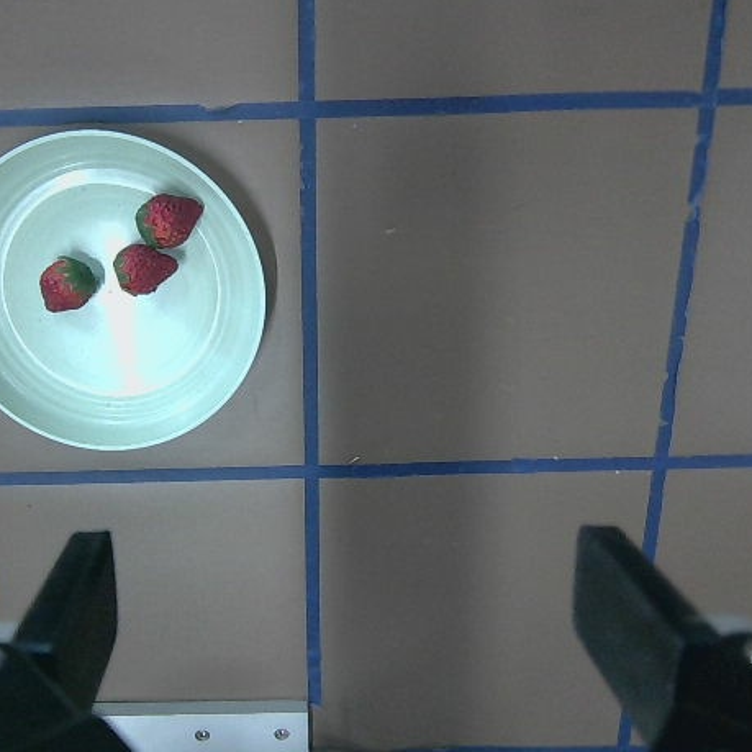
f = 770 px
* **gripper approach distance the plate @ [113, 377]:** 34 cm
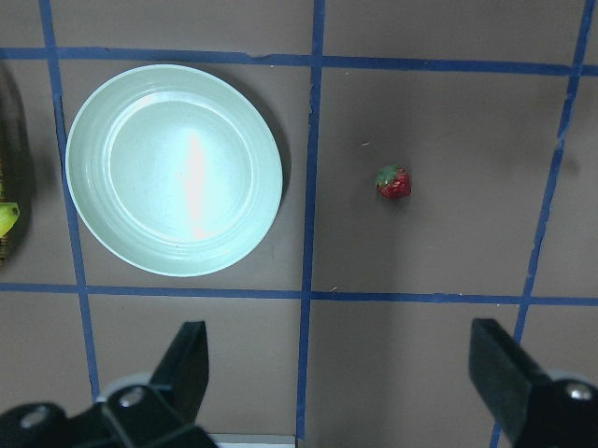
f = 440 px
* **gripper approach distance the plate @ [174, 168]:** 27 cm
